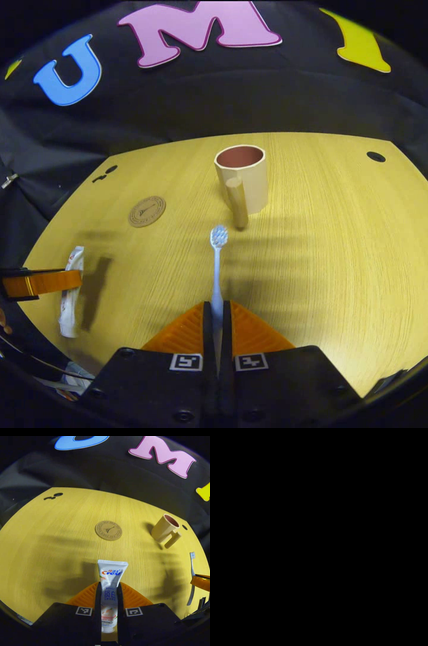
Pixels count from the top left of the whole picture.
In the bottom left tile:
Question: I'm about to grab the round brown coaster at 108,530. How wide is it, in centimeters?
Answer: Maybe 9.0 centimeters.

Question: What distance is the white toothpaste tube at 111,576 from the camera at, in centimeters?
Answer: 12.3 centimeters.

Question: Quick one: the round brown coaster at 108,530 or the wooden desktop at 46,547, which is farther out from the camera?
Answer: The round brown coaster lies farther out.

